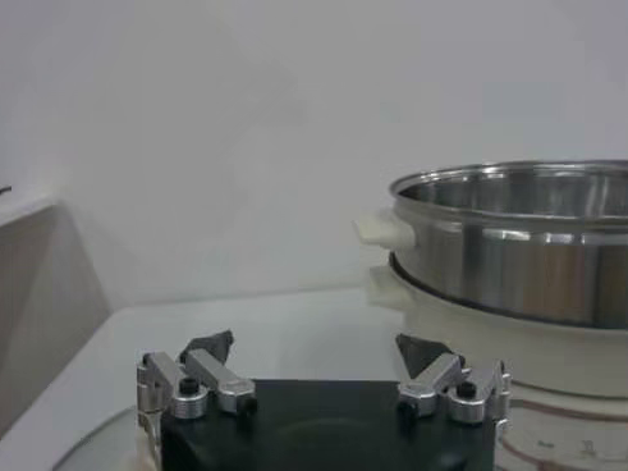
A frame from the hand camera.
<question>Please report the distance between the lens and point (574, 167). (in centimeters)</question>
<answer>48.7cm</answer>
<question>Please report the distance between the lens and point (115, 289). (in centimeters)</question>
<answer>72.4cm</answer>
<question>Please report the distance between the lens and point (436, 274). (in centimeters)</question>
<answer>33.8cm</answer>
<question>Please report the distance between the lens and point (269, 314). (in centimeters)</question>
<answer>65.9cm</answer>
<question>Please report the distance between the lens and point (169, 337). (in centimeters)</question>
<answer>61.6cm</answer>
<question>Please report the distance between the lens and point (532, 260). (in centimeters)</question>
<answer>27.8cm</answer>
